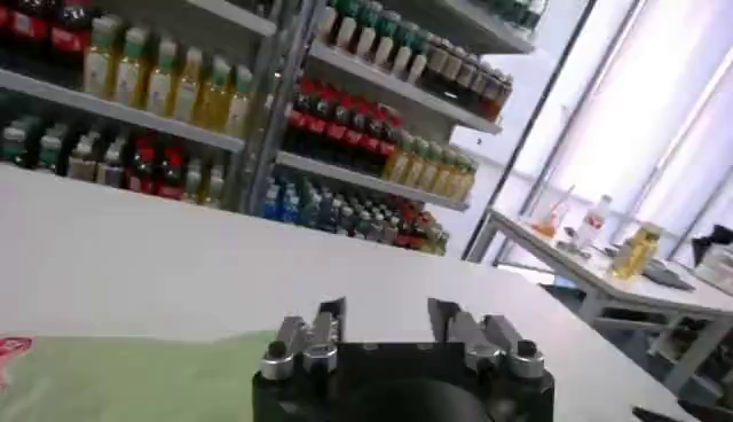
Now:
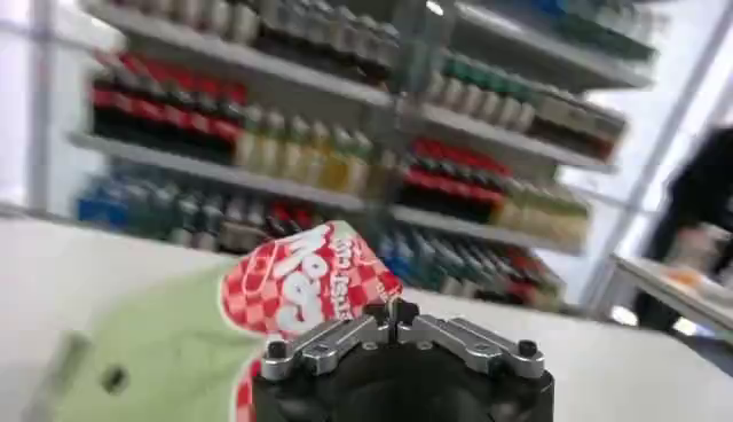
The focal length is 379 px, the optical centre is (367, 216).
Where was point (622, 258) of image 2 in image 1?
[501, 214]
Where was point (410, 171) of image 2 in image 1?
[297, 112]
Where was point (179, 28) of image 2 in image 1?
out of view
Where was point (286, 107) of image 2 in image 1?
[155, 23]
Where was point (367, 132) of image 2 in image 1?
[252, 65]
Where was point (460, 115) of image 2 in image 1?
[352, 58]
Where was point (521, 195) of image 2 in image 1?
[411, 147]
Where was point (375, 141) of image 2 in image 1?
[260, 76]
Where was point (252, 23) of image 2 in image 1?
out of view
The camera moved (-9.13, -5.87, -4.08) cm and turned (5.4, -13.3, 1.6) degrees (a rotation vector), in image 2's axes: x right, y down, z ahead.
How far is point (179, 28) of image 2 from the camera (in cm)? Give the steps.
Same point in image 1: out of view, so can't triangulate
Estimated depth ≈ 106.0 cm
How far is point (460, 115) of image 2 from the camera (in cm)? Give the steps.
Same point in image 1: (352, 58)
Lens distortion: small
With the camera's turn undone = (352, 58) rotated by (-5.4, 13.3, -1.6) degrees = (436, 96)
Disparity in x = 436 − 460 = -24 px
Pixels from centre = 436 − 367 = 69 px
Depth = (focal length × move right − pixels from centre × move ahead) ÷ disparity = (379 × (-9.13) − 69 × (-4.08)) ÷ (-24) = (-3460.27 − (-281.52)) ÷ (-24) = -3178.75 ÷ (-24) = 132.4 cm
